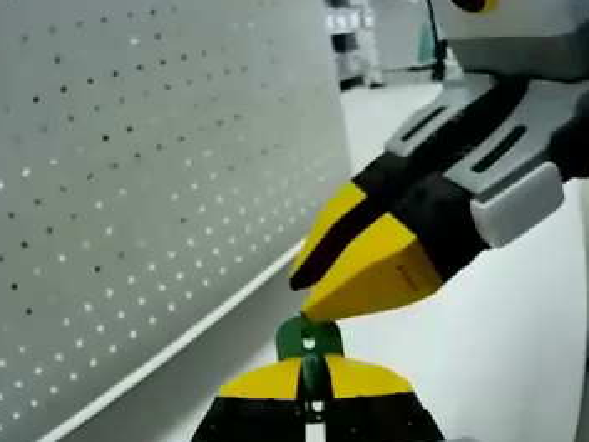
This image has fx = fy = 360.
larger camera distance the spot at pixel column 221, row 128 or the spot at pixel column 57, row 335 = The spot at pixel column 221, row 128.
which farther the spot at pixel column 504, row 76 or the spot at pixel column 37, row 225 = The spot at pixel column 37, row 225.
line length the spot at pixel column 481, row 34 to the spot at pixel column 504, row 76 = 2.1 cm.
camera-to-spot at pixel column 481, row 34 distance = 11.5 cm.
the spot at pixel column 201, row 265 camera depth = 37.4 cm.
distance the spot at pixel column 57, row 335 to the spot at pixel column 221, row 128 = 26.8 cm.
